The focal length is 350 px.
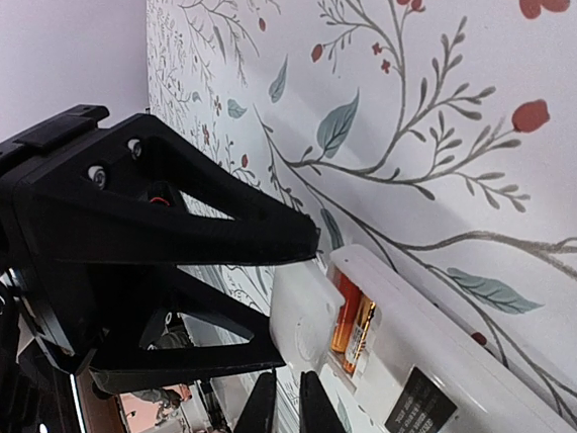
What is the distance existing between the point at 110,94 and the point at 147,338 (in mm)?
576

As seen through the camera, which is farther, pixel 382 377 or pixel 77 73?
pixel 77 73

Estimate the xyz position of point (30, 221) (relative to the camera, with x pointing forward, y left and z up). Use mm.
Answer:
(70, 65, -2)

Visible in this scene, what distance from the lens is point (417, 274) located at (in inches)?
4.01

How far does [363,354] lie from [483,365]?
0.135ft

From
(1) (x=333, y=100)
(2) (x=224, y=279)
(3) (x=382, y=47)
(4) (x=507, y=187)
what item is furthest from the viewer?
(2) (x=224, y=279)

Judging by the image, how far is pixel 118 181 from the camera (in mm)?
97

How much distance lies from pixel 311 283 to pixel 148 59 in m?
0.55

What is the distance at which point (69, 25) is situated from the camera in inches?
17.20

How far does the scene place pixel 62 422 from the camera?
3.10 m

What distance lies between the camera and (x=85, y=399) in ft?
10.74

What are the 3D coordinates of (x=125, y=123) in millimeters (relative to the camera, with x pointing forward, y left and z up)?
(104, 55, 31)

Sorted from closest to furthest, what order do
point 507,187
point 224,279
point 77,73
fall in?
point 507,187 → point 224,279 → point 77,73

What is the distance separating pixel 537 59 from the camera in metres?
0.05

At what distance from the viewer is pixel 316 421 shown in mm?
69

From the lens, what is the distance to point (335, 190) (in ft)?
0.43

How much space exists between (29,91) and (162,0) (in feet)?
1.14

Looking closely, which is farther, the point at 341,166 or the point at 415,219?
the point at 341,166

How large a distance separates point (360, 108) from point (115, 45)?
22.49 inches

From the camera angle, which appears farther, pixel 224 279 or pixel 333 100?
pixel 224 279

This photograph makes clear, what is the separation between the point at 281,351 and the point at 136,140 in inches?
3.52

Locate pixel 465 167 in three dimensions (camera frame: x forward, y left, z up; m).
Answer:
(0.078, -0.044, 0.012)

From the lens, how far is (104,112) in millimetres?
117
